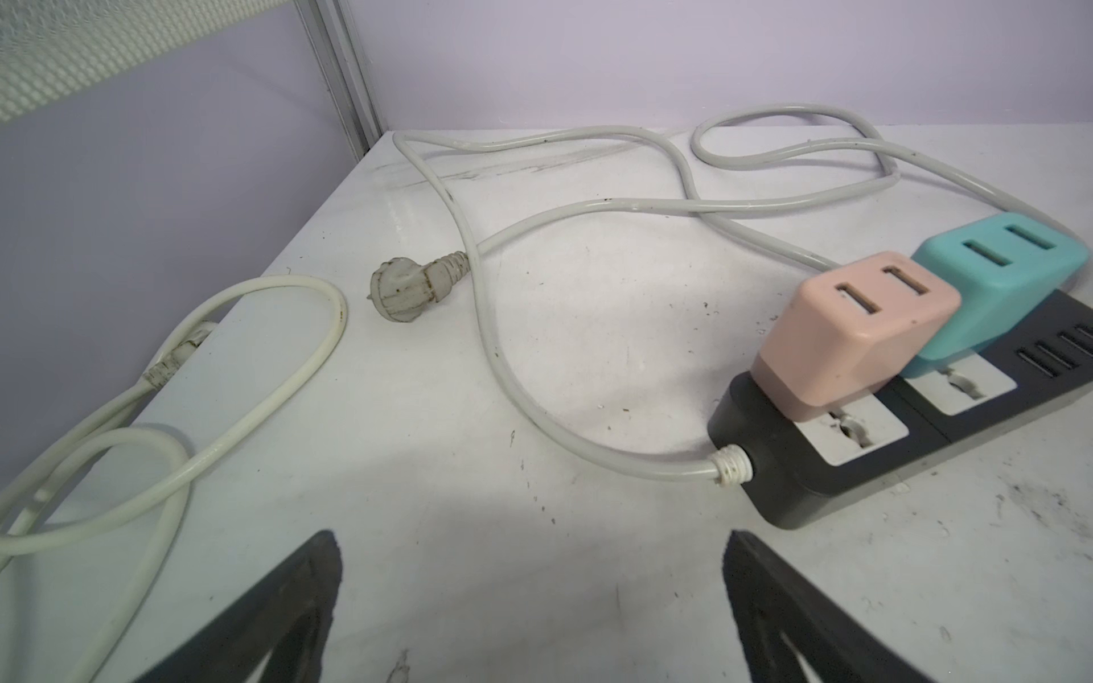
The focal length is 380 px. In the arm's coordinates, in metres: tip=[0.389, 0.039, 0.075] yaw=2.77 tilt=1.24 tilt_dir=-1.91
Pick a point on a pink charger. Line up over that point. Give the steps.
Pink charger: at (863, 314)
Where the gripper would land: (550, 613)
Offset right in the picture ≈ 0.097 m
Offset up in the picture ≈ 0.049 m
Picture right, in the arm's axes = (cos(yaw), sin(yaw)) = (cos(2.77), sin(2.77)) = (-0.932, 0.363)
Picture up, in the arm's axes = (-sin(yaw), cos(yaw)) = (-0.363, -0.932)
Move = offset right × picture right + offset up × picture up = 0.097 × (-0.932, 0.363) + 0.049 × (-0.363, -0.932) = (-0.108, -0.010) m
Target = tip + move = (0.389, 0.039) + (-0.108, -0.010) = (0.281, 0.029) m
Distance to move = √((-0.108)² + (-0.010)²) = 0.108 m
Already lined up (within 0.02 m)? 0.108 ≥ 0.02, so no
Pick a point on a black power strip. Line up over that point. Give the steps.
Black power strip: at (798, 487)
Where the gripper would land: (550, 613)
Offset right in the picture ≈ 0.086 m
Offset up in the picture ≈ 0.025 m
Picture right, in the arm's axes = (cos(yaw), sin(yaw)) = (cos(2.77), sin(2.77)) = (-0.932, 0.363)
Picture up, in the arm's axes = (-sin(yaw), cos(yaw)) = (-0.363, -0.932)
Move = offset right × picture right + offset up × picture up = 0.086 × (-0.932, 0.363) + 0.025 × (-0.363, -0.932) = (-0.089, 0.008) m
Target = tip + move = (0.389, 0.039) + (-0.089, 0.008) = (0.300, 0.047) m
Distance to move = √((-0.089)² + 0.008²) = 0.089 m
Already lined up (within 0.02 m)? 0.089 ≥ 0.02, so no
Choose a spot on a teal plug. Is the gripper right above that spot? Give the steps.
Teal plug: at (969, 262)
Where the gripper would land: (550, 613)
Offset right in the picture ≈ 0.137 m
Offset up in the picture ≈ 0.066 m
Picture right, in the arm's axes = (cos(yaw), sin(yaw)) = (cos(2.77), sin(2.77)) = (-0.932, 0.363)
Picture up, in the arm's axes = (-sin(yaw), cos(yaw)) = (-0.363, -0.932)
Move = offset right × picture right + offset up × picture up = 0.137 × (-0.932, 0.363) + 0.066 × (-0.363, -0.932) = (-0.152, -0.012) m
Target = tip + move = (0.389, 0.039) + (-0.152, -0.012) = (0.237, 0.027) m
Distance to move = √((-0.152)² + (-0.012)²) = 0.152 m
Lined up (within 0.02 m)? 0.152 ≥ 0.02, so no
